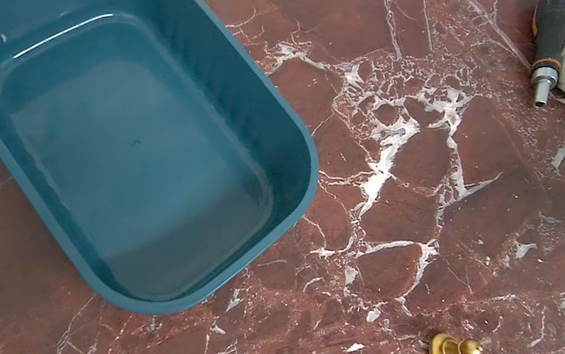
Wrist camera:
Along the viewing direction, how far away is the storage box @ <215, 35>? 30.5 centimetres.
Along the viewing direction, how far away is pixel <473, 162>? 40.9 centimetres.
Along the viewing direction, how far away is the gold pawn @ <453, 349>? 31.6 centimetres.
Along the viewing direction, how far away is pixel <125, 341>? 26.4 centimetres.
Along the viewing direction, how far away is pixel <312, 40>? 41.2 centimetres.
